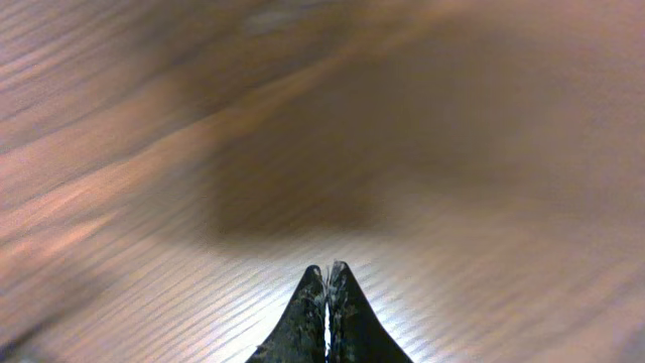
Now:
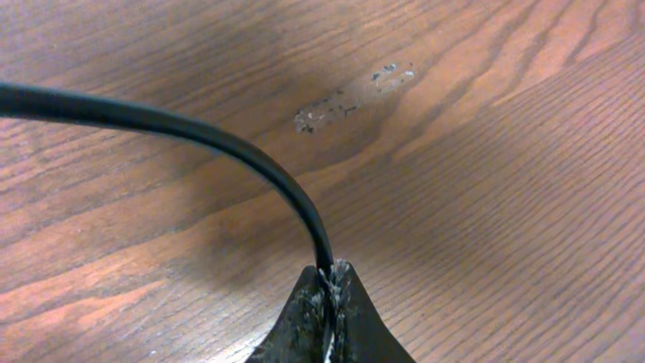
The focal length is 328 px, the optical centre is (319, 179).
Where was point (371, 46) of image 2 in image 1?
out of view
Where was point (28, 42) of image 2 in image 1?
out of view
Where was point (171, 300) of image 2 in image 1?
[131, 230]
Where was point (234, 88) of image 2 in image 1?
out of view
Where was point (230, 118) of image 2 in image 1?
[176, 29]
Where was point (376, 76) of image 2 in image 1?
out of view
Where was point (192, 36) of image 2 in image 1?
out of view
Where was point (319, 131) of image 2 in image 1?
[280, 35]
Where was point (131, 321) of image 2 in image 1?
[93, 252]
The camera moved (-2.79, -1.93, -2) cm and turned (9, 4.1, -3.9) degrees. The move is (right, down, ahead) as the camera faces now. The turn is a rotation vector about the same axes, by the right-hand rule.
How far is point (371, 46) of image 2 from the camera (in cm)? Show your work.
Same point in image 1: out of view, so can't triangulate
Depth by eye ≈ 21.0 cm
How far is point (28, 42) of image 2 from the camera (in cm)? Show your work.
Same point in image 1: out of view, so can't triangulate
Depth by eye ≈ 18.2 cm
